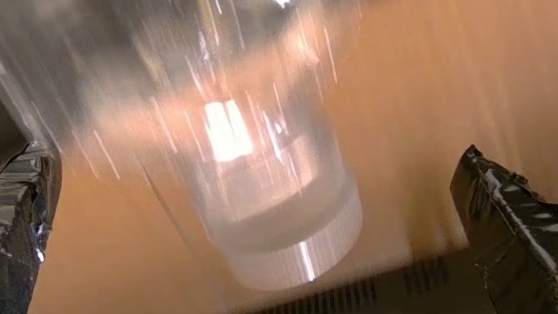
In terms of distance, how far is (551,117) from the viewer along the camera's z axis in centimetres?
45.2

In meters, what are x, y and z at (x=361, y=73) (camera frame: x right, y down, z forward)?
(0.063, -0.065, 0.434)

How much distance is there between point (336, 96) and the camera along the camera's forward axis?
0.439m

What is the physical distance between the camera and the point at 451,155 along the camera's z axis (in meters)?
0.461

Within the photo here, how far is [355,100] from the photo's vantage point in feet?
1.447

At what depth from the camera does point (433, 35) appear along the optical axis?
425mm

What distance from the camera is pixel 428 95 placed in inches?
17.43

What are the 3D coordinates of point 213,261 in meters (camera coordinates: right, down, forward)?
(-0.060, 0.095, 0.471)

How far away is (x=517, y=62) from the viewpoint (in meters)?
0.434

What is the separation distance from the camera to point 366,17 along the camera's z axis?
0.419 metres

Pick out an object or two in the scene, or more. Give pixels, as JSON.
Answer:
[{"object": "bottle", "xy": [176, 21]}]

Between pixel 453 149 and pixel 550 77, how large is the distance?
87 millimetres
